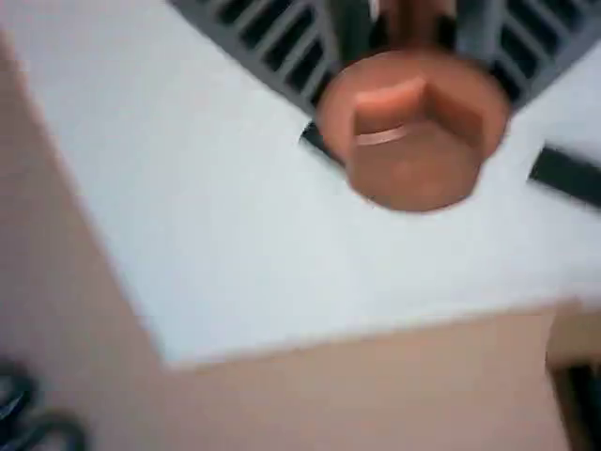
[INFO] pixel (x=44, y=429) camera range (cm): 27.8
[INFO] sensor-to-pixel (x=56, y=436) distance (cm): 27.9
[INFO] estimated depth of pixel (x=57, y=437) (cm): 27.9
[INFO] pixel (x=44, y=429)–pixel (x=56, y=436) distance (cm): 0.9
